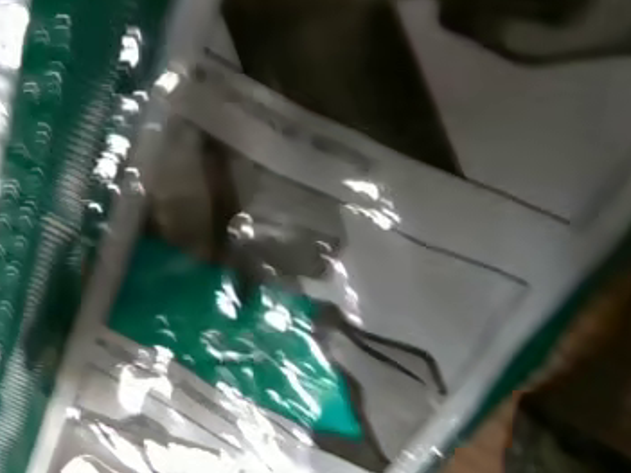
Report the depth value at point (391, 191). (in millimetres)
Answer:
78
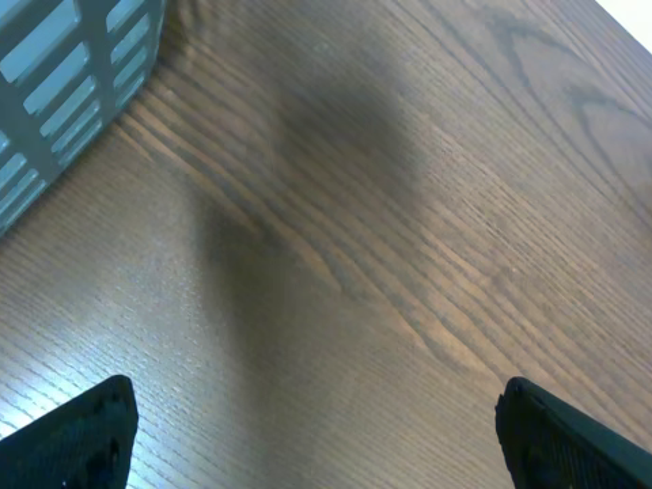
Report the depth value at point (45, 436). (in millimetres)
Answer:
66
